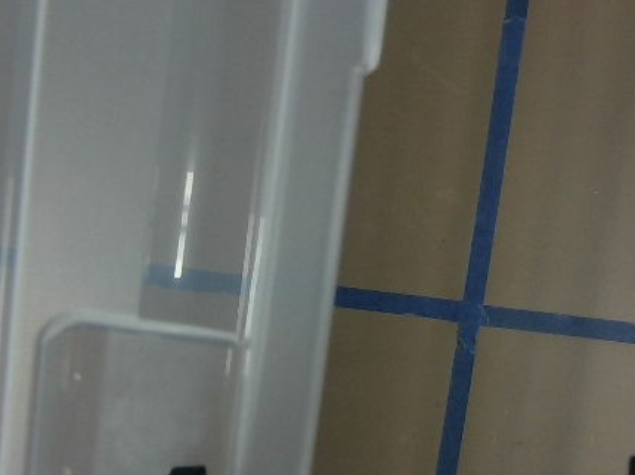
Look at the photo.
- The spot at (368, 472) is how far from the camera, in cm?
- Maybe 33.1 cm.
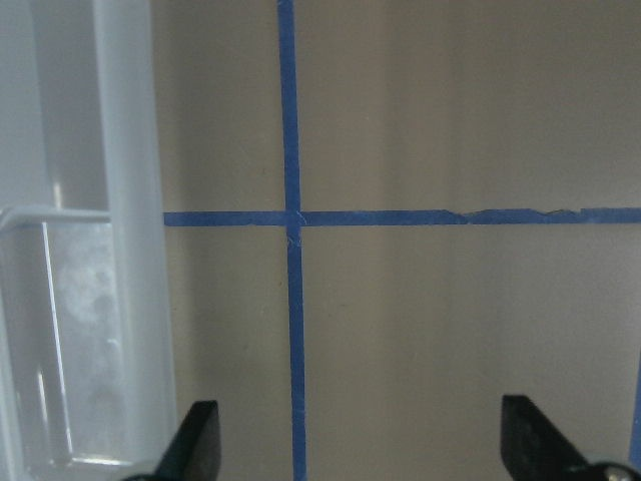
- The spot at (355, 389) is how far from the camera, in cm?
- Maybe 33.3 cm.
